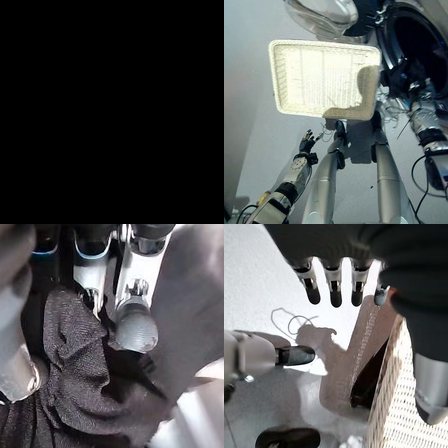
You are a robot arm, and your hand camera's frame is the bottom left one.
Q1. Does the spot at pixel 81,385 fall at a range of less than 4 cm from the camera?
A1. No

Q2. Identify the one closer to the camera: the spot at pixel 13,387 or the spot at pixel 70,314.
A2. spot at pixel 13,387

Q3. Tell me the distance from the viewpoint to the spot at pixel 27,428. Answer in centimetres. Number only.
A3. 9.8

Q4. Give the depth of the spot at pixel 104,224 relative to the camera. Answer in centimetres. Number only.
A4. 8.7

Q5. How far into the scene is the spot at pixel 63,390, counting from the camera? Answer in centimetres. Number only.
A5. 10.3

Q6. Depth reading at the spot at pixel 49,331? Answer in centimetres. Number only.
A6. 10.0

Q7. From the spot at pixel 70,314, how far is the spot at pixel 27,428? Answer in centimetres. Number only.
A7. 5.0

